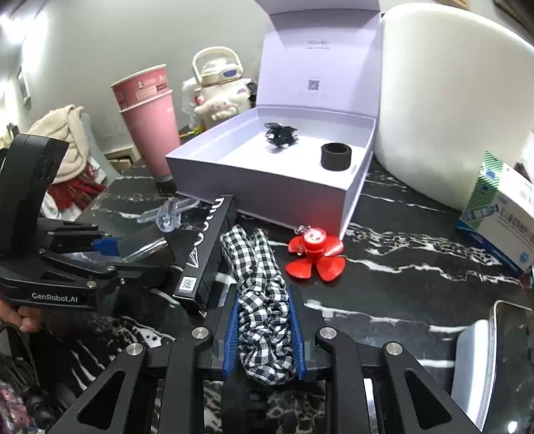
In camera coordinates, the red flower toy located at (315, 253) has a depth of 16.4 centimeters.
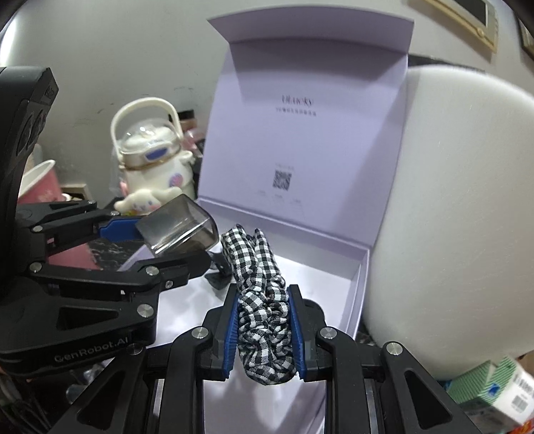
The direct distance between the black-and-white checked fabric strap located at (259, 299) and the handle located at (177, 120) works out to 25.8 centimeters.
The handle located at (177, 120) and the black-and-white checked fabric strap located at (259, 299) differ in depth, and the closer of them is the black-and-white checked fabric strap.
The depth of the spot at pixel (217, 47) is 34.8 centimeters.
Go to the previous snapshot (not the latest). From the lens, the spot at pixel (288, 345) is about 9.2 centimeters away.
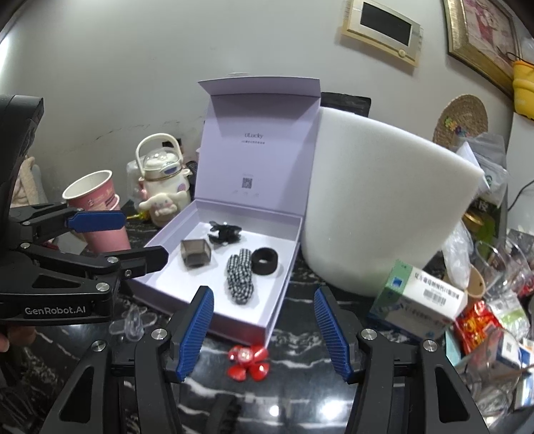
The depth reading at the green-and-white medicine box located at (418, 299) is 21.0 centimeters.
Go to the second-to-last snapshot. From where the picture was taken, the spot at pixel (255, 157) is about 24.2 centimeters away.
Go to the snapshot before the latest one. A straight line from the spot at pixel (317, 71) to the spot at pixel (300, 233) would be 18.3 centimeters long.
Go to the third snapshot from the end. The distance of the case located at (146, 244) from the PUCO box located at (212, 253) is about 5.9 centimeters.
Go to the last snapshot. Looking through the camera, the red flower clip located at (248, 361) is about 20.2 centimeters away.
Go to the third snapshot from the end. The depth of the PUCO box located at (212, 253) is 16.8 centimeters.
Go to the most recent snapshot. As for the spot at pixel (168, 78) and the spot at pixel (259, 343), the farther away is the spot at pixel (168, 78).
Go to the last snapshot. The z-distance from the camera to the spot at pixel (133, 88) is 50.8 centimeters.
